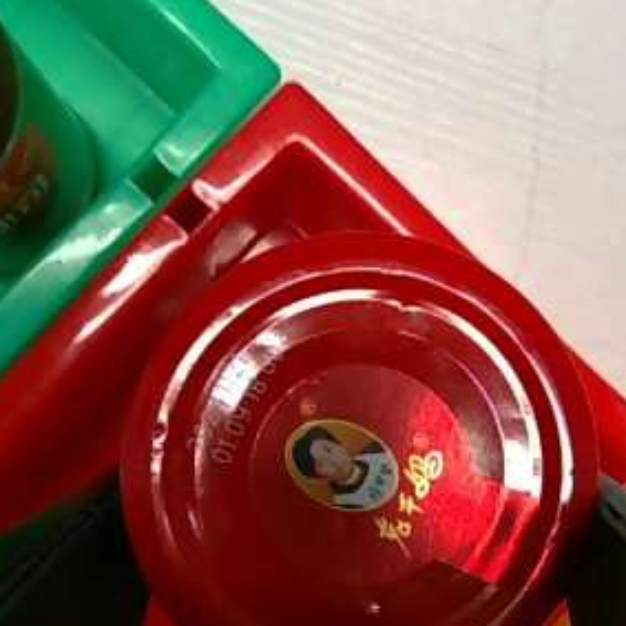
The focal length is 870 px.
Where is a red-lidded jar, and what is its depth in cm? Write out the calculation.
Location: (361, 458)
Edge pixels: (137, 394), (580, 542)
Size in the image = √((580 − 137)² + (542 − 394)²) = 467 px
Actual size ≈ 5.9 cm
Depth = focal length × actual size / size in the image = 870 × 5.9 / 467 = 11.0 cm
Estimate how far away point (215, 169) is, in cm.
17.4
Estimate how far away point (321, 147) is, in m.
0.177
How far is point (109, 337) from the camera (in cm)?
17.5
